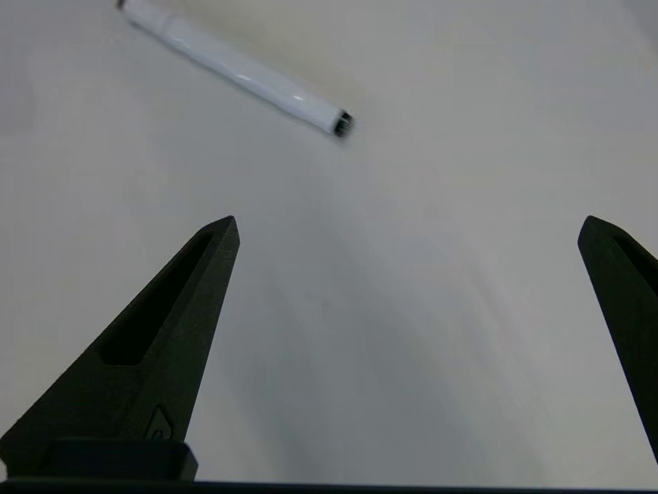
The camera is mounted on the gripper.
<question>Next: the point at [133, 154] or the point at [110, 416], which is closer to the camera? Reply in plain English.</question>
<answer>The point at [110, 416] sits closer.</answer>
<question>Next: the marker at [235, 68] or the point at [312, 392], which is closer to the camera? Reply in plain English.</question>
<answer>The point at [312, 392] sits closer.</answer>
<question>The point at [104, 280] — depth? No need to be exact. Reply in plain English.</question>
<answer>The camera is 26 cm from the point at [104, 280].</answer>
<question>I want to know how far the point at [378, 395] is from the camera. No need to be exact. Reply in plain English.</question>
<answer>That's 23 cm.</answer>
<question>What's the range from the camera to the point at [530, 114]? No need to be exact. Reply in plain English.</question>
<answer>25 cm from the camera.</answer>
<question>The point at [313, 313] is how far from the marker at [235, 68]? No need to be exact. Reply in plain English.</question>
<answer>They're about 15 cm apart.</answer>
